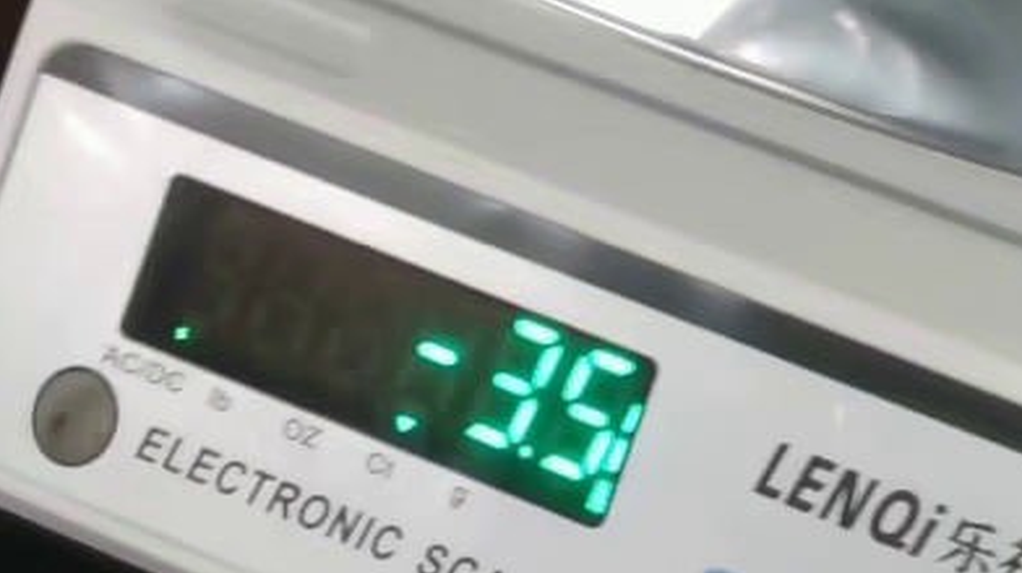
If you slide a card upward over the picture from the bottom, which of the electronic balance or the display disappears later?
The electronic balance
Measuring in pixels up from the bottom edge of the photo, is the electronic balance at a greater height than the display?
Yes
